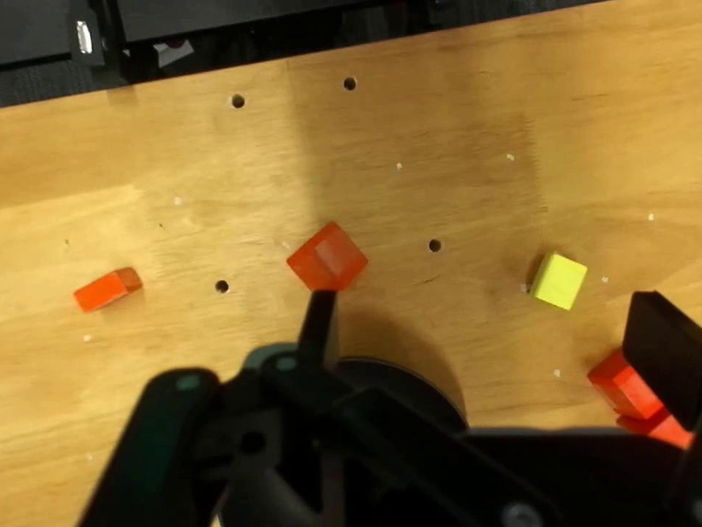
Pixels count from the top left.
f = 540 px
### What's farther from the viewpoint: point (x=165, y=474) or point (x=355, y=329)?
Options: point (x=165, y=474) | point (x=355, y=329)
point (x=355, y=329)

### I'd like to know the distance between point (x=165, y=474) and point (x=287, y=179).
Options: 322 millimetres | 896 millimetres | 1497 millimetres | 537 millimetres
322 millimetres

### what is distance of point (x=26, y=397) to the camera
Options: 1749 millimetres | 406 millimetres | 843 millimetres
406 millimetres

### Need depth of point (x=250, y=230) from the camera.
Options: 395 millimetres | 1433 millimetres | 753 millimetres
395 millimetres

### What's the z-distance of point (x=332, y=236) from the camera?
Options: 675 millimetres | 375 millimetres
375 millimetres

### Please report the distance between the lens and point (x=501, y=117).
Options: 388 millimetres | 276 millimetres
388 millimetres

